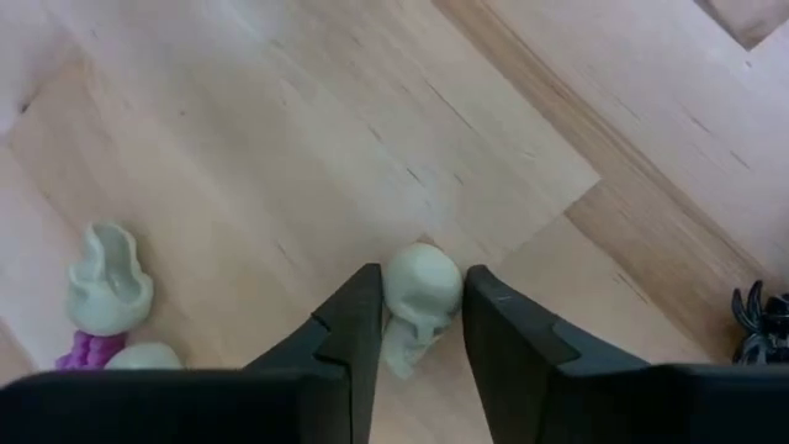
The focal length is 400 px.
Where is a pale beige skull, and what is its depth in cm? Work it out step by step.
Position in the image: (419, 302)
Edge pixels: (421, 358), (423, 243)
Size in the image = sqrt((423 - 421)^2 + (358 - 243)^2) = 115 px
Actual size ≈ 3.2 cm
Depth = focal length * actual size / size in the image = 400 * 3.2 / 115 = 11.1 cm
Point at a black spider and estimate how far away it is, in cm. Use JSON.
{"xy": [758, 323], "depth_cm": 9.5}
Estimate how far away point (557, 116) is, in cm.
10.4
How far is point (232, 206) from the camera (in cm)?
12.3
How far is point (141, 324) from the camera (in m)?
0.131
